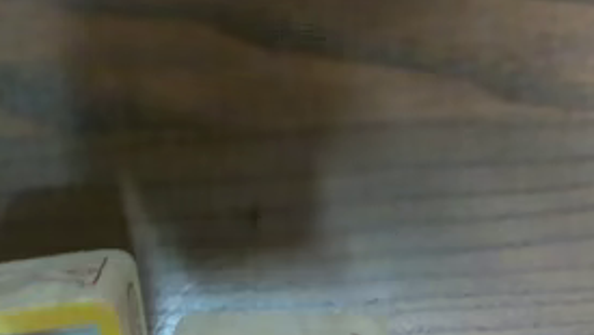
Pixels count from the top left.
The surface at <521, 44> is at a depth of 139 millimetres.
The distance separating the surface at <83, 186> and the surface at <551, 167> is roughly 92 millimetres.
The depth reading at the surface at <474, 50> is 137 millimetres.
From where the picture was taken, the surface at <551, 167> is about 143 millimetres away.
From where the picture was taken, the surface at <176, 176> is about 132 millimetres away.
